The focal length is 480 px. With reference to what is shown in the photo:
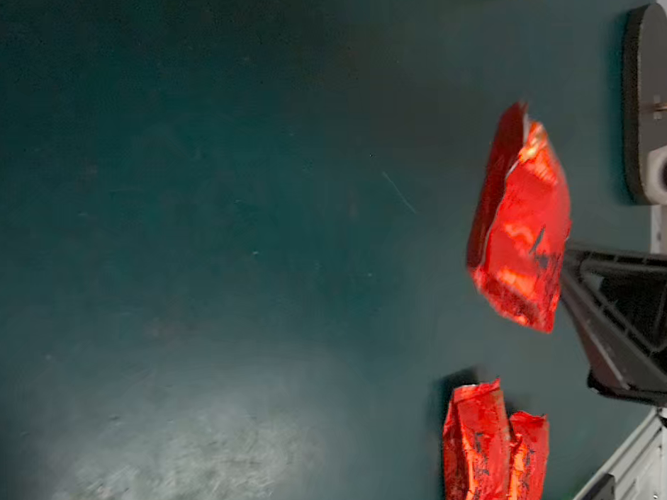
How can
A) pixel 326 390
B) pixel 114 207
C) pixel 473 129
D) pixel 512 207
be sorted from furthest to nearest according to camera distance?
pixel 473 129, pixel 326 390, pixel 114 207, pixel 512 207

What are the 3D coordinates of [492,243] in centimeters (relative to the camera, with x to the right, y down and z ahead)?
(6.4, -0.2, 18.2)

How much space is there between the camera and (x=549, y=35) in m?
0.391

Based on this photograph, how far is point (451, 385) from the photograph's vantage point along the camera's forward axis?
1.075ft

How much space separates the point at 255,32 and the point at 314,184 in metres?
0.070

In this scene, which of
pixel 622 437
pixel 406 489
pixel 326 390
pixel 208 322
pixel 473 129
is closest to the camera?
pixel 208 322

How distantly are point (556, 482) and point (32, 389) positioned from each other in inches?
17.19

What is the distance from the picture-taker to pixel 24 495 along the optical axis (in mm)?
190

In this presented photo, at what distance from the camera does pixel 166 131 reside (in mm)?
214

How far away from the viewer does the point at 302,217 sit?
0.252 m

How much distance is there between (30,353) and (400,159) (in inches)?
7.78

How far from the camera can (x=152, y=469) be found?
0.701ft

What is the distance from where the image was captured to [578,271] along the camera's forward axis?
198mm

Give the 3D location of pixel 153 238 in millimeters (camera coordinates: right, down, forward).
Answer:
(-69, -4, 212)

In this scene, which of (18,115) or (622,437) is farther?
(622,437)

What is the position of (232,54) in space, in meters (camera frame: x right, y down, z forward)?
(-0.042, -0.081, 0.230)

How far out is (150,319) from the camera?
0.695ft

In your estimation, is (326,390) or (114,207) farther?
(326,390)

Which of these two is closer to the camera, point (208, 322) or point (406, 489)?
point (208, 322)

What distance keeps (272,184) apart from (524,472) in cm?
28.2

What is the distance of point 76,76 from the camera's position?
196 millimetres

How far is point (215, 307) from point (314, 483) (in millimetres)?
108

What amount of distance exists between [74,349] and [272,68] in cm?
14.0
